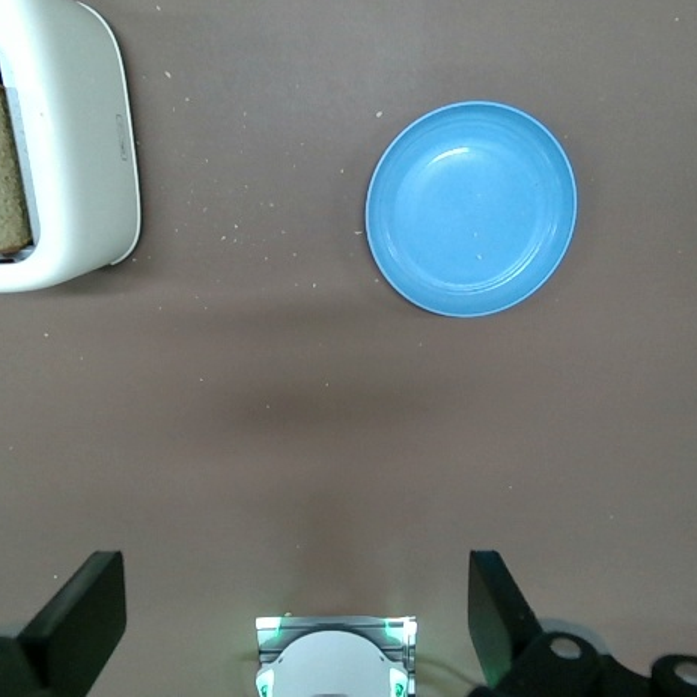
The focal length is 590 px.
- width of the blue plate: 198mm
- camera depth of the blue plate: 562mm
